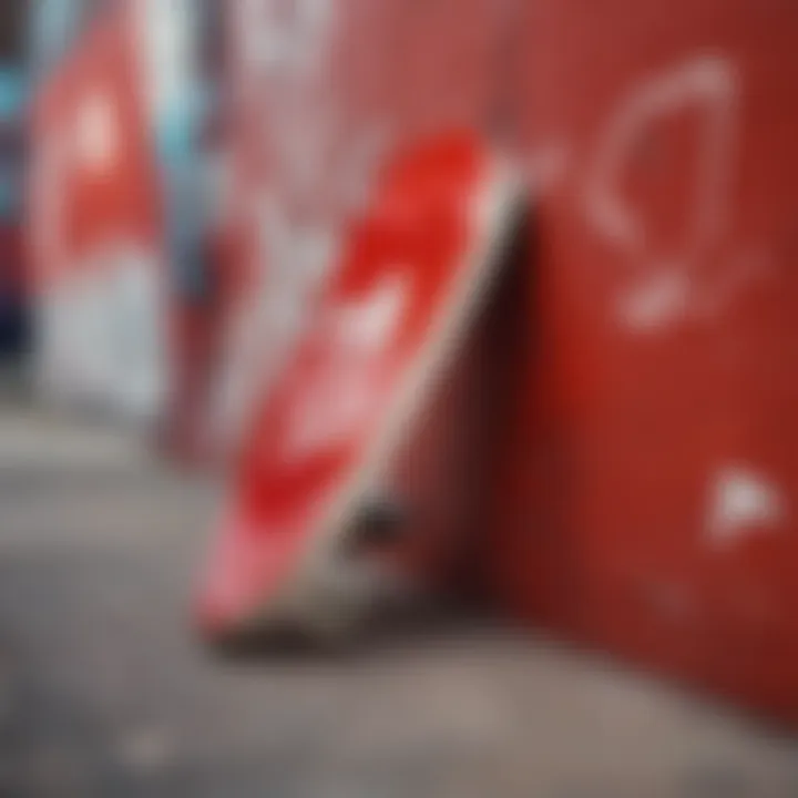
| the red and white skateboard near <366, 407> max extent | 0.72 m |
